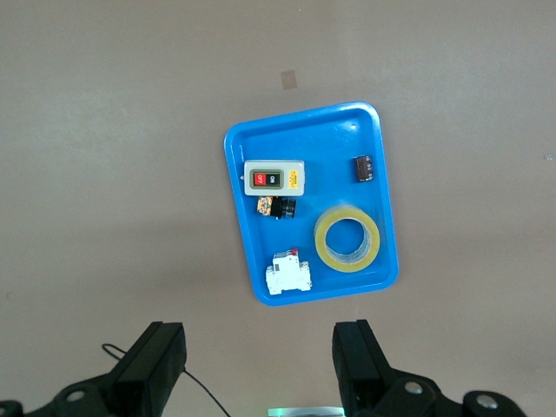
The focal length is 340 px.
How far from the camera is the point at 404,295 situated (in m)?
0.643

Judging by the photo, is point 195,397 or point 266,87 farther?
point 195,397

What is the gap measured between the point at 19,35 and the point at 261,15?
42.6 cm

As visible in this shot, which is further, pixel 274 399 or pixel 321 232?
pixel 274 399

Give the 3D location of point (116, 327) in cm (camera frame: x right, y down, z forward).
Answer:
(-33.2, 23.3, 67.8)

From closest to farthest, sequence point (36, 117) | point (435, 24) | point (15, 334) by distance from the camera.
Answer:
point (435, 24)
point (36, 117)
point (15, 334)

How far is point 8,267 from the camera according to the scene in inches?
26.15

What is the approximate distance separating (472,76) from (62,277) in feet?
2.779

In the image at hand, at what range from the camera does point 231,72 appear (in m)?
0.582

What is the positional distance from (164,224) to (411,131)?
1.575 feet

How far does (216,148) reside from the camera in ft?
1.991

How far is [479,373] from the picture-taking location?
2.181 ft

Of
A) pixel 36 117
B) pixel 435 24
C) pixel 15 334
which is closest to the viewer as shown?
pixel 435 24

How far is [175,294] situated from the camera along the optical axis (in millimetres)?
660

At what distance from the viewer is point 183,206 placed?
2.060ft

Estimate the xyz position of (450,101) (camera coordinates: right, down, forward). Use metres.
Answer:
(0.292, -0.191, 0.576)

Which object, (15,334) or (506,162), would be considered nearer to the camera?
(506,162)

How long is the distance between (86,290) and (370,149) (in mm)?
610

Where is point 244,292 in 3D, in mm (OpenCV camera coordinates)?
(-70, 155, 654)

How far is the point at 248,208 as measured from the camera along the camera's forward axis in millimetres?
599

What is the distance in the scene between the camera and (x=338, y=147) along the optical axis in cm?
59.7

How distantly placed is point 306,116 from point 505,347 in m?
0.588

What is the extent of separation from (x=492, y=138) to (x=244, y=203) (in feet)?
1.469
